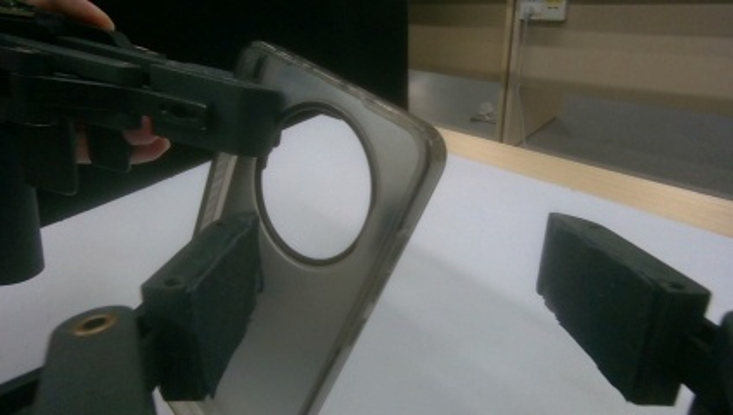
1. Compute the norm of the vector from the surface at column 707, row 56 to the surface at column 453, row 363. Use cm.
Somewhere around 148.1 centimeters.
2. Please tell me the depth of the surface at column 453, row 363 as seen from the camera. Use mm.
227 millimeters, roughly.
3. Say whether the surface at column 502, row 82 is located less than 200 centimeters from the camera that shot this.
Yes
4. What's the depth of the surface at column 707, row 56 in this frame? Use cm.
I'd say 115.7 centimeters.
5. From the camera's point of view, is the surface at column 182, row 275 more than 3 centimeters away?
Yes
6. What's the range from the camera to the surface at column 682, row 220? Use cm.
Depth: 33.9 centimeters.
